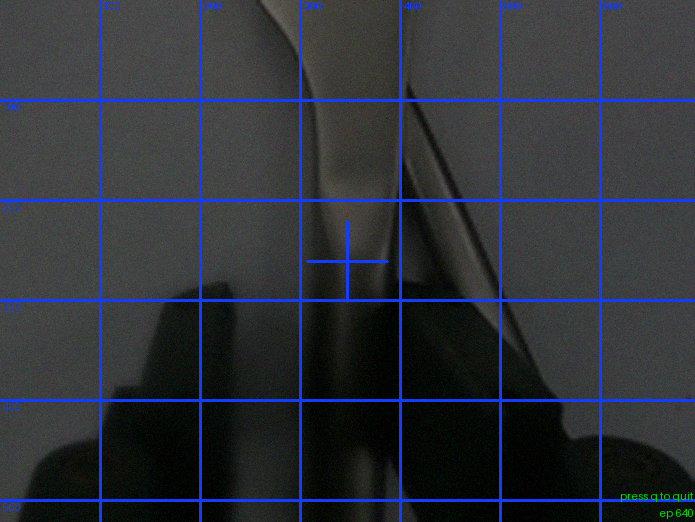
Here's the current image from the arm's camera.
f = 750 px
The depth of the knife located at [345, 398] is 9.1 centimeters.
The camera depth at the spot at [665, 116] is 11.6 centimeters.
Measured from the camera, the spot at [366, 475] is 9.2 centimeters away.
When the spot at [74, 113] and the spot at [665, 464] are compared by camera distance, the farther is the spot at [74, 113].
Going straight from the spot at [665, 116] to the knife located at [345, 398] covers 6.4 centimeters.
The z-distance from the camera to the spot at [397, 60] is 10.6 centimeters.
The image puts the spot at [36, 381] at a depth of 10.1 centimeters.
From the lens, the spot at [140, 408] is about 6.8 centimeters away.
